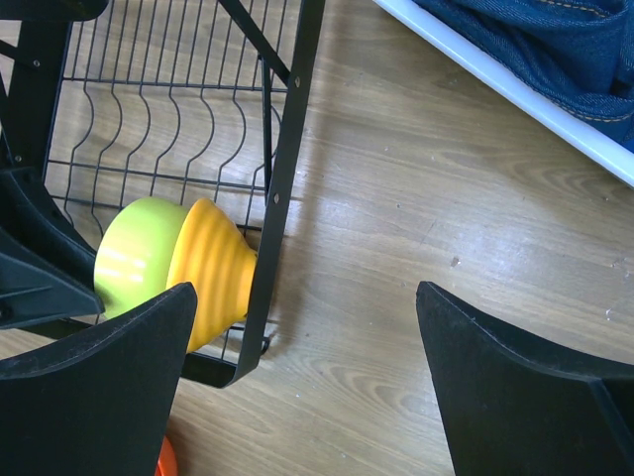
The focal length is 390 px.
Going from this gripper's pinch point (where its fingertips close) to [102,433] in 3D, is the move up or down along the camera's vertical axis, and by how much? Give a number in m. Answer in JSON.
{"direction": "down", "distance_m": 0.024}

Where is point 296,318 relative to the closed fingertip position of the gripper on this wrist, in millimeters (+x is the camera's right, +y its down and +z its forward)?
(-15, 53, 209)

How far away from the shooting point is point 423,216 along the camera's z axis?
333 mm

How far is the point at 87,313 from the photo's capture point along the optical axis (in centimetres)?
26.8

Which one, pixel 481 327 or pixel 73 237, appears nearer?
pixel 481 327

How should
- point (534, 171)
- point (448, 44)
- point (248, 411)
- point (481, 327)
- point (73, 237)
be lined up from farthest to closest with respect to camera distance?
point (248, 411) → point (534, 171) → point (73, 237) → point (448, 44) → point (481, 327)

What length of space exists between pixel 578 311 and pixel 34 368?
343 mm

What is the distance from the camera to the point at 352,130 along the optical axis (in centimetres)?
35.3

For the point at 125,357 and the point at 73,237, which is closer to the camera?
the point at 125,357

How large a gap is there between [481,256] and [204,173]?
0.888 feet

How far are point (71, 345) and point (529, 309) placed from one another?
0.32 m

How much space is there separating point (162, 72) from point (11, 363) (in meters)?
0.40

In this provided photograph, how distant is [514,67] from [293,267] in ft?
0.76

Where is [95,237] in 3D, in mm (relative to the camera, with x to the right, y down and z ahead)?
(-244, -3, 420)

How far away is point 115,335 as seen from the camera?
0.09 m

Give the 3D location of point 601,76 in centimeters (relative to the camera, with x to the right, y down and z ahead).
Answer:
(14.1, -8.2, 19.2)

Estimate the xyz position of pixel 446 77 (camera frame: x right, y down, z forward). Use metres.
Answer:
(0.109, -0.140, 0.333)

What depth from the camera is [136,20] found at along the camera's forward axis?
419 mm

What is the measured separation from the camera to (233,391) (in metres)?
0.37

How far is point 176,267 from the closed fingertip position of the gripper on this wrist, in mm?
135

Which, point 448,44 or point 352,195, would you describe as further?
point 352,195

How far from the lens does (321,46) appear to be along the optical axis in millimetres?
365

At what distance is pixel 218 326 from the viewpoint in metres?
0.29

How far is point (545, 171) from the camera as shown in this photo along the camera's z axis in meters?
0.31

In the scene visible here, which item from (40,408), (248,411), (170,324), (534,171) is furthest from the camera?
(248,411)

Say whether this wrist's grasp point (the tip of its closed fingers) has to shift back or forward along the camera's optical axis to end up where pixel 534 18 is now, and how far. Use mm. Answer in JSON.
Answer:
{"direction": "forward", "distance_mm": 33}

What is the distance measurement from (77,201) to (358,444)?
38.3 centimetres
